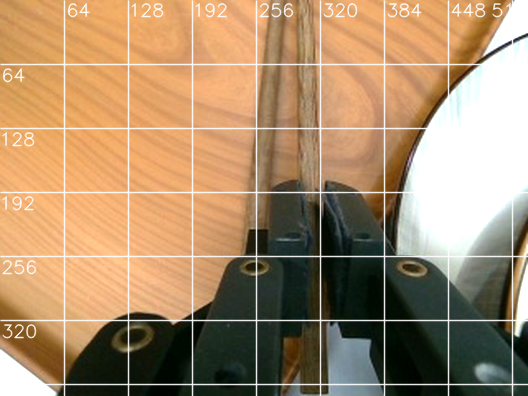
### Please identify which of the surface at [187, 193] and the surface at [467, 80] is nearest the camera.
the surface at [467, 80]

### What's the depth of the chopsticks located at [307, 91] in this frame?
139 millimeters

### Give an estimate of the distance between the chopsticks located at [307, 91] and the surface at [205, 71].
43 millimeters

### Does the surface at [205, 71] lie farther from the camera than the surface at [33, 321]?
yep

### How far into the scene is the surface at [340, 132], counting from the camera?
141 millimeters

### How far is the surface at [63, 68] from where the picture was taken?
150 millimeters

